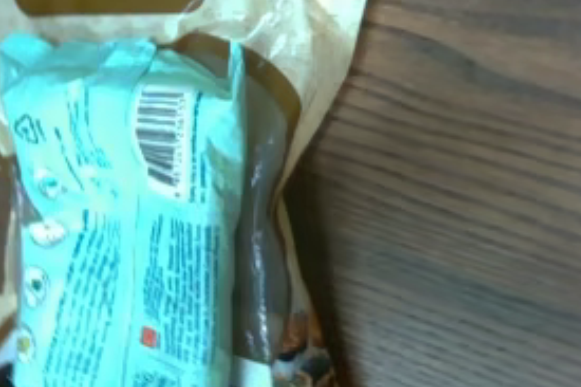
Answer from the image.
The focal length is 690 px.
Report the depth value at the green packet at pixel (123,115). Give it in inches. 7.0in.
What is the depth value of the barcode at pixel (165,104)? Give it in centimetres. 17.4cm or so.
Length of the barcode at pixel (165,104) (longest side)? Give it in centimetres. Around 2.7cm, longest side.
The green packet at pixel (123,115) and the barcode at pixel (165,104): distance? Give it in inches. I'd say 0.5in.
